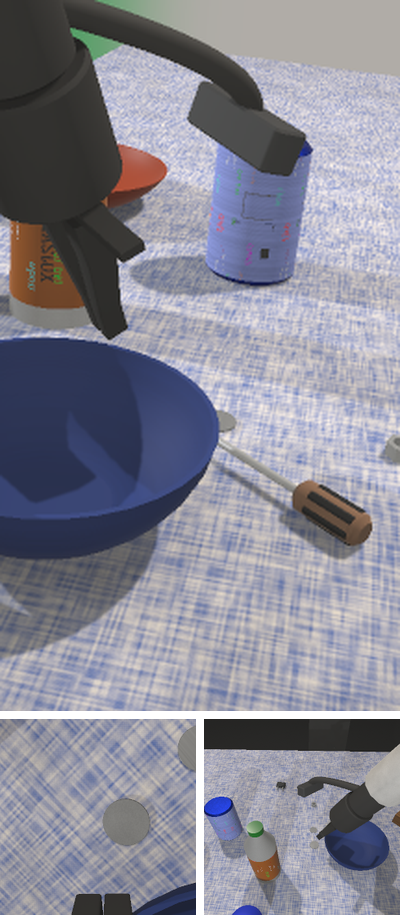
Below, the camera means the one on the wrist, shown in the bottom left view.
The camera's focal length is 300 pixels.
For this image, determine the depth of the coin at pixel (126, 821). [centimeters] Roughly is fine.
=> The distance between the lens and the coin at pixel (126, 821) is 16 cm.
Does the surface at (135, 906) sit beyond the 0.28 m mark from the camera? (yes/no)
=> No.
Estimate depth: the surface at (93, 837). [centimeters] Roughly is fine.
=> The surface at (93, 837) is at a depth of 17 cm.
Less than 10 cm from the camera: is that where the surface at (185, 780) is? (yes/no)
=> No.
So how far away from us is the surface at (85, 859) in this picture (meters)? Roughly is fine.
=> In camera coordinates, the surface at (85, 859) has a depth of 0.17 m.
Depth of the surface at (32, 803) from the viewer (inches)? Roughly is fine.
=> Measured from the camera, the surface at (32, 803) is 7 in away.
